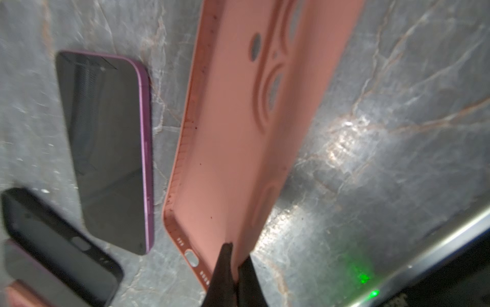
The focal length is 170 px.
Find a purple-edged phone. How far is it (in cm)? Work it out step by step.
Pixel: (106, 148)
Opposite edges: (102, 54), (106, 241)
Span in the image = √((106 - 102)² + (241 - 54)²) = 187 px
Actual span ≈ 15.6 cm
Depth = focal length × actual span / span in the image = 170 × 15.6 / 187 = 14.2 cm
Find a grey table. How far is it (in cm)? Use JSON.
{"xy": [371, 133], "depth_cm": 9.1}
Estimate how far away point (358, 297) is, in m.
0.116
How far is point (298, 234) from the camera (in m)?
0.117
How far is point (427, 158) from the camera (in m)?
0.088
